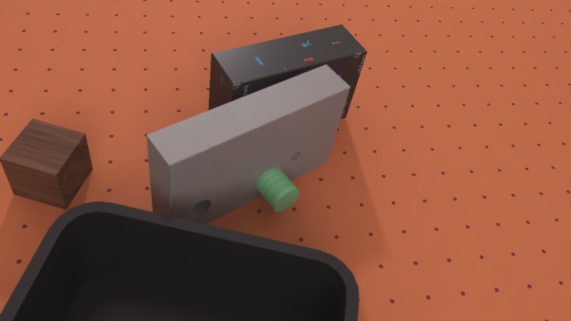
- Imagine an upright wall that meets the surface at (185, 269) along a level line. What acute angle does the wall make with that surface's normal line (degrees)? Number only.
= 90
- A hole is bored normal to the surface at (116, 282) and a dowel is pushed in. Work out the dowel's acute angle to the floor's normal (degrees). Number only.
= 0
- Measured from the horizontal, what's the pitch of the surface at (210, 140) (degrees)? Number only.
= 0
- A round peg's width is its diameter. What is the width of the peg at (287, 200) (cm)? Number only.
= 2
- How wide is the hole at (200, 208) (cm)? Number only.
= 2
